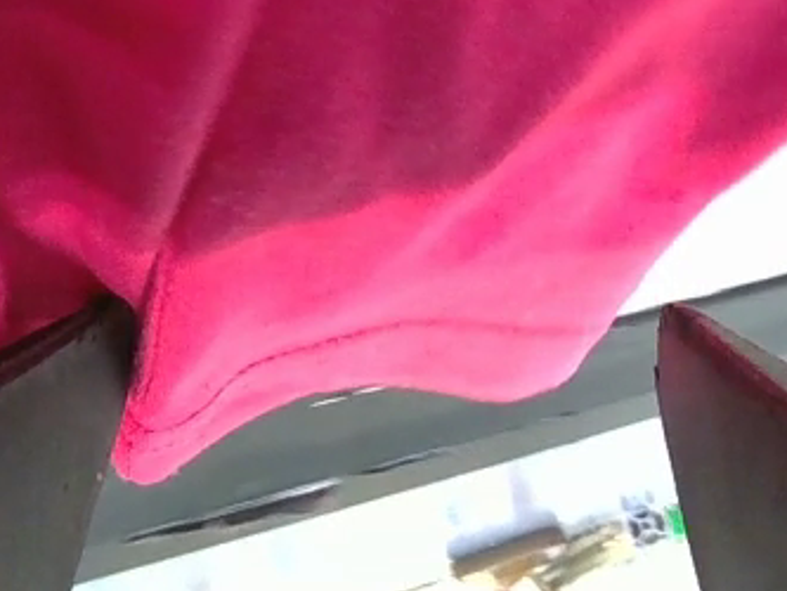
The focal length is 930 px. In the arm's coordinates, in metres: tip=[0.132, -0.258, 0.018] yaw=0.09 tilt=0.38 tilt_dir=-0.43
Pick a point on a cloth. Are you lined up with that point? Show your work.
Cloth: pixel (324, 1)
Spot straight below the gripper: (380, 296)
Gap right in the picture: about -0.001 m
Gap up in the picture: about 0.059 m
Picture right, in the arm's axes = (cos(yaw), sin(yaw)) = (cos(0.09), sin(0.09)) = (0.996, 0.090)
Picture up, in the arm's axes = (-sin(yaw), cos(yaw)) = (-0.090, 0.996)
Move = gap right * picture right + gap up * picture up = -0.001 * (0.996, 0.090) + 0.059 * (-0.090, 0.996) = (-0.006, 0.059) m
New position = tip + move = (0.132, -0.258) + (-0.006, 0.059) = (0.126, -0.199) m
Distance to move = sqrt((-0.006)^2 + 0.059^2) = 0.059 m
Lined up (within 0.02 m)? 0.059 >= 0.02, so no
